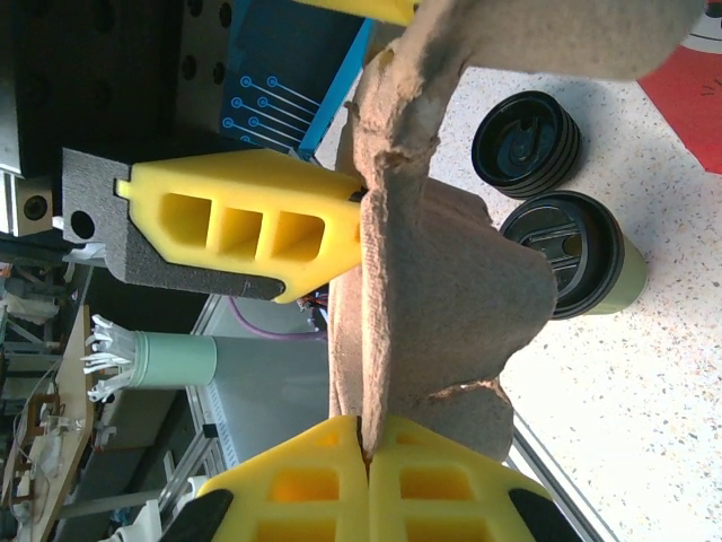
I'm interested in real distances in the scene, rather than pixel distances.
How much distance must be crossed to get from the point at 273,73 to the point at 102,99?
2.250 feet

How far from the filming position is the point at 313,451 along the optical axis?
7.5 centimetres

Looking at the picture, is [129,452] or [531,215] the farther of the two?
[129,452]

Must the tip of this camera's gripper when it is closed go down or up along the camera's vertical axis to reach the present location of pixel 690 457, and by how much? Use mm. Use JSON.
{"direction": "down", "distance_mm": 96}

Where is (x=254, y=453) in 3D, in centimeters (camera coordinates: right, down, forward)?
(-18.4, 30.2, 74.8)

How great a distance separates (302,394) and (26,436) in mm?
2049

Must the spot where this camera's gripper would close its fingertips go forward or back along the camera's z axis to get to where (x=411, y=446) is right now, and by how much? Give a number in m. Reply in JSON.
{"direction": "back", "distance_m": 0.017}

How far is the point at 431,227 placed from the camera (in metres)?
0.081

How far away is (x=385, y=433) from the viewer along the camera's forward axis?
0.080 meters

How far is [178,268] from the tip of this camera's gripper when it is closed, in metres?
0.055

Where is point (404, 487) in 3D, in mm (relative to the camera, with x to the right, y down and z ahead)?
(6, 33, 68)

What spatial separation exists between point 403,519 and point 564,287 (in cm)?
25.4

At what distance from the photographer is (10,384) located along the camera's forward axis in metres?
3.135

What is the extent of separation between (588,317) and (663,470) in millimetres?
125

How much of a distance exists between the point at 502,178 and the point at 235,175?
35.7cm

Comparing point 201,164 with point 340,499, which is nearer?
point 340,499

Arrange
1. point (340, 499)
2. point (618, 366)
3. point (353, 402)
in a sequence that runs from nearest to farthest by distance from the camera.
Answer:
point (340, 499)
point (353, 402)
point (618, 366)

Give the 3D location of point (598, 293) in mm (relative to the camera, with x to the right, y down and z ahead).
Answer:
(148, 11, 275)

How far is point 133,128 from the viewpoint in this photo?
0.109 metres

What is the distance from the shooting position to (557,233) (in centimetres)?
28.8

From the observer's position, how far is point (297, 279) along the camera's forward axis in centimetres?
9.8

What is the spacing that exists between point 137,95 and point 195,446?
0.915 m

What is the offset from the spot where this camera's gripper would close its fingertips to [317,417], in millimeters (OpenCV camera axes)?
(-66, 170, 544)

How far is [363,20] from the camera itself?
720 millimetres

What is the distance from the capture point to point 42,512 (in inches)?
73.54

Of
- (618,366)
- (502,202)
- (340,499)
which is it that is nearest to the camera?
(340,499)

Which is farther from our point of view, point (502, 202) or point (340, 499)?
point (502, 202)
